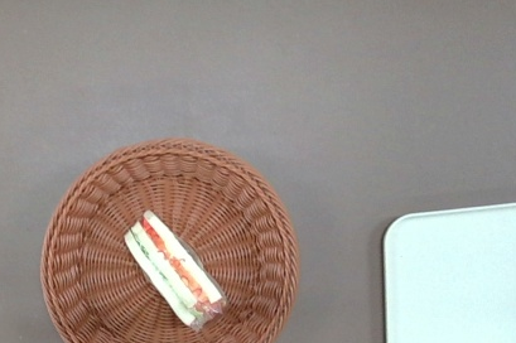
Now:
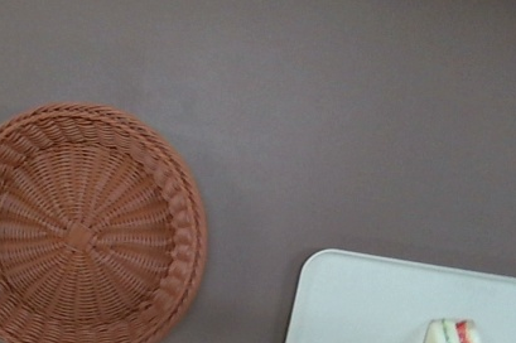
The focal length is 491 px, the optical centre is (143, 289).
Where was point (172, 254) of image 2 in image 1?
[259, 259]
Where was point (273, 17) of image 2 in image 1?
[296, 16]
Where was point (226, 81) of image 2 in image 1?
[268, 86]
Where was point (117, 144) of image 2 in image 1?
[183, 171]
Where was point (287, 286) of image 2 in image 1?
[373, 261]
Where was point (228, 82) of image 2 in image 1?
[270, 87]
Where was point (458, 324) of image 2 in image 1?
out of view
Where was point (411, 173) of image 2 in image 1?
[463, 124]
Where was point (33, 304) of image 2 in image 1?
out of view
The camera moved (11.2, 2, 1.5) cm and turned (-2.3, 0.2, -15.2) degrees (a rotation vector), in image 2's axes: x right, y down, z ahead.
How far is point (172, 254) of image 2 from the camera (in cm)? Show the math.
In image 1: (259, 259)
Lens distortion: small
Corrected for the turn = (259, 259) rotated by (2.3, -0.2, 15.2) degrees = (264, 271)
Parallax in x = 264 - 172 = 92 px
Pixels from centre = 264 - 143 = 121 px
Depth = (focal length * move right - pixels from centre * move ahead) / parallax = (491 * 11.2 - 121 * 1.5) / 92 = (5499.2 - 181.5) / 92 = 5317.7 / 92 = 57.8 cm
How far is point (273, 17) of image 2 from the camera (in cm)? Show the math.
In image 1: (296, 16)
Lens distortion: small
Corrected for the turn = (296, 16) rotated by (2.3, -0.2, 15.2) degrees = (368, 41)
Parallax in x = 368 - 273 = 95 px
Pixels from centre = 368 - 143 = 225 px
Depth = (focal length * move right - pixels from centre * move ahead) / parallax = (491 * 11.2 - 225 * 1.5) / 95 = (5499.2 - 337.5) / 95 = 5161.7 / 95 = 54.3 cm
